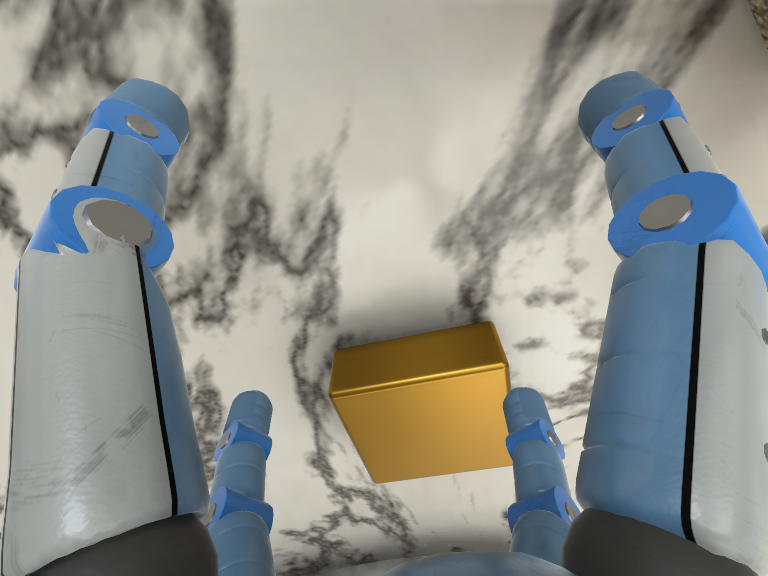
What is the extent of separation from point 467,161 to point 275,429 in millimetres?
235

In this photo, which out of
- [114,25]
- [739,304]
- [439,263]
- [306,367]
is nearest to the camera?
[739,304]

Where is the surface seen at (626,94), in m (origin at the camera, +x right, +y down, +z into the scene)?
(0.055, -0.044, 0.086)

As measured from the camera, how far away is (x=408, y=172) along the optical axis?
174mm

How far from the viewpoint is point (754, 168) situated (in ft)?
0.570

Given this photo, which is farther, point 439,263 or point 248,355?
point 248,355

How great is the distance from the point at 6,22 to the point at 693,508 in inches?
9.20

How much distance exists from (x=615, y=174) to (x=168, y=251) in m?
0.086

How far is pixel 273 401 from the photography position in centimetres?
26.9

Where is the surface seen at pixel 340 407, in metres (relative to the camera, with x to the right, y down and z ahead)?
(-0.024, 0.067, 0.213)

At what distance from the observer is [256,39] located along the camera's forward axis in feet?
0.474

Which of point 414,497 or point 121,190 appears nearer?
point 121,190

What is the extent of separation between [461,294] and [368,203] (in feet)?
0.246

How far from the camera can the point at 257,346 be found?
0.780 feet

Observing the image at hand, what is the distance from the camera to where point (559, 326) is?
22.9 centimetres

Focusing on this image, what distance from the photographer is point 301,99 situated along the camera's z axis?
156mm

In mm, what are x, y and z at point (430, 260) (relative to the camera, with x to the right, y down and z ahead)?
(25, -15, 202)

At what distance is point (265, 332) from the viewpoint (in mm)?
231

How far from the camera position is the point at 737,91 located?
0.155 metres

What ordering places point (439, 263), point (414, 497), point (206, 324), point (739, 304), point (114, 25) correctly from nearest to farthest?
1. point (739, 304)
2. point (114, 25)
3. point (439, 263)
4. point (206, 324)
5. point (414, 497)

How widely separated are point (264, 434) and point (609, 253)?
0.191 metres

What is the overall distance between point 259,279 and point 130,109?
0.427ft

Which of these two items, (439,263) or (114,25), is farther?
(439,263)
